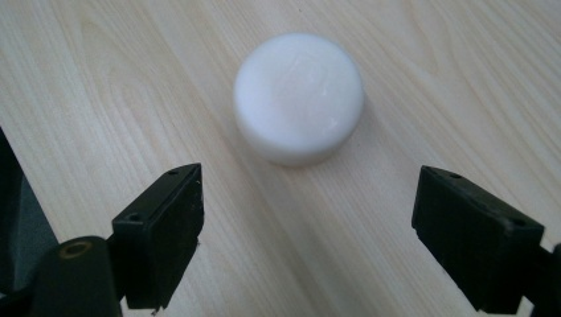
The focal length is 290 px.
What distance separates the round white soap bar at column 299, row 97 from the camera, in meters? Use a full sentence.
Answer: The camera sees the round white soap bar at column 299, row 97 at a depth of 0.135 meters.
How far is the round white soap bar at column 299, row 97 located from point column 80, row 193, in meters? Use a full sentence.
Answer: In the real scene, the round white soap bar at column 299, row 97 and point column 80, row 193 are separated by 0.133 meters, point to point.
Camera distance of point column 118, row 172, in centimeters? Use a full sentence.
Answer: Point column 118, row 172 is at a depth of 16.3 centimeters.
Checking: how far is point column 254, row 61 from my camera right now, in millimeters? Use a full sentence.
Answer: The range from the camera to point column 254, row 61 is 140 millimeters.
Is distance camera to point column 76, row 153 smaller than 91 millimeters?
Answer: no
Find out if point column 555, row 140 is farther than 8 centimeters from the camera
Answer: yes
